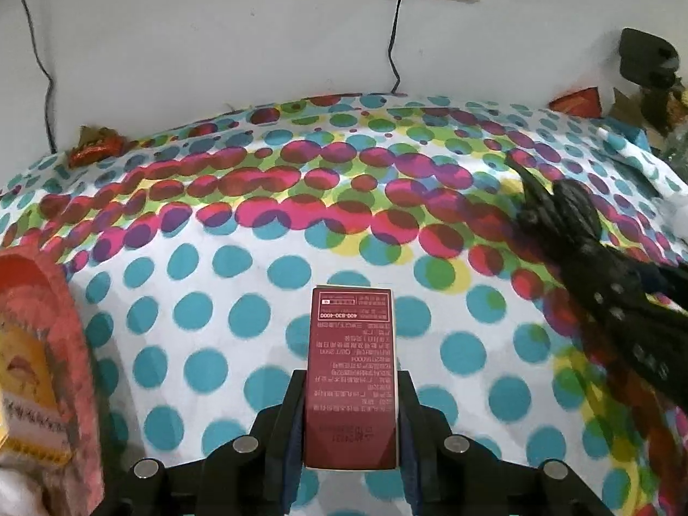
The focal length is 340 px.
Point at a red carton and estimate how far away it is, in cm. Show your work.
Position in the image: (351, 388)
Endpoints: (307, 378), (396, 378)
Size in pixels = 396 - 307 = 89 px
Physical size ~ 2.7 cm
Distance = focal length * physical size / size in pixels = 340 * 2.7 / 89 = 10.3 cm
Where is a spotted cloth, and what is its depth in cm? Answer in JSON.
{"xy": [194, 244], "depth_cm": 19.4}
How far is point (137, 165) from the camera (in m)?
0.243
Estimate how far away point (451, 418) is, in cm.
14.4
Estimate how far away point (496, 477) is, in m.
0.061
